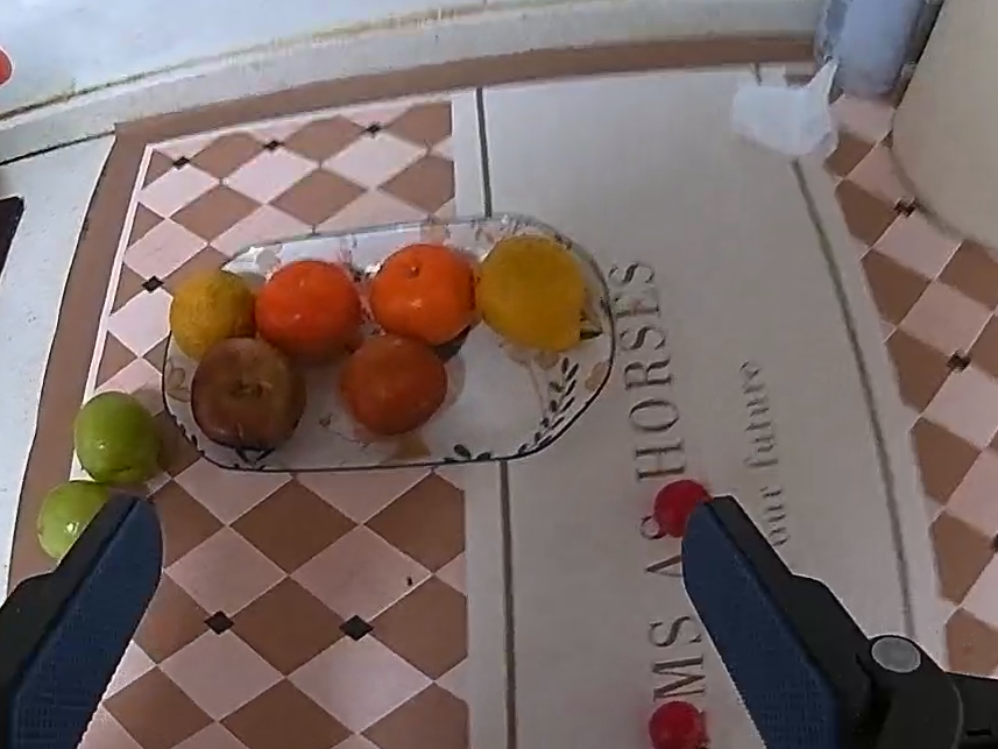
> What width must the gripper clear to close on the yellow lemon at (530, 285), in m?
0.059 metres
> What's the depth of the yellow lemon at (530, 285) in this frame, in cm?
37.8 centimetres
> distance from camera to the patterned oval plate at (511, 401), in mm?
404 millimetres
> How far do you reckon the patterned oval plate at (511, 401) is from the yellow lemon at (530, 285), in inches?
2.7 inches
